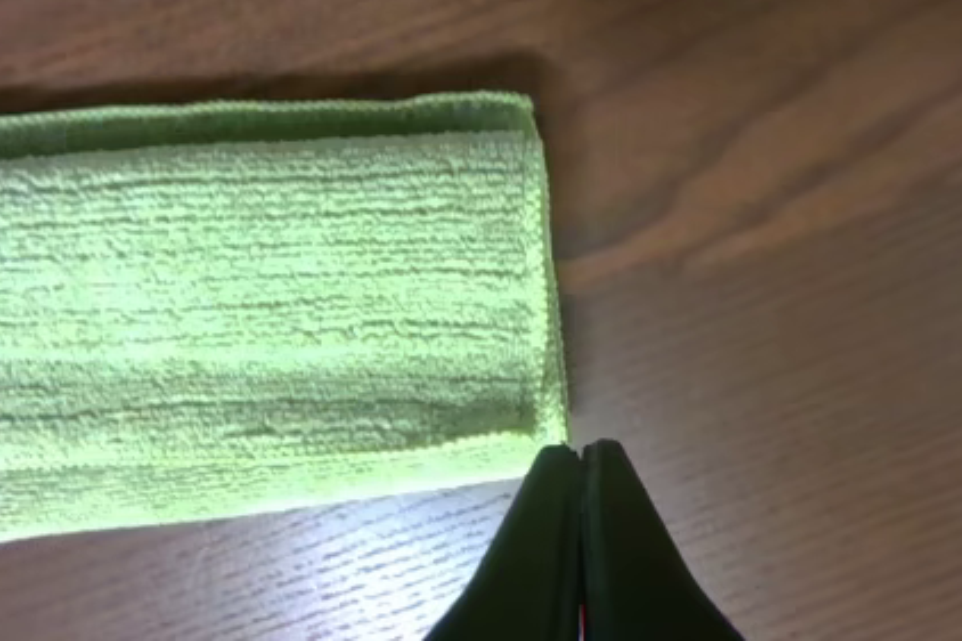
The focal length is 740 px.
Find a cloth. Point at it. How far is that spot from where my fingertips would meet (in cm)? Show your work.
Where the fingertips would meet: pixel (568, 499), depth: about 9.5 cm
Cloth: pixel (204, 302), depth: about 19.0 cm
Forward = object depth - fingertip depth = 19.0 - 9.5 = 9.5 cm
Right of the fingertips: about -9.4 cm
Down from the fingertips: about -1.5 cm
Straight-line distance = sqrt(forward^2 + right^2 + down^2) = sqrt(9.5^2 + (-9.4)^2 + (-1.5)^2) = 13.4 cm
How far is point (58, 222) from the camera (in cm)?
18.2
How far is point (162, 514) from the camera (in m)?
0.202
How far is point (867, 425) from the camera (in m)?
0.211
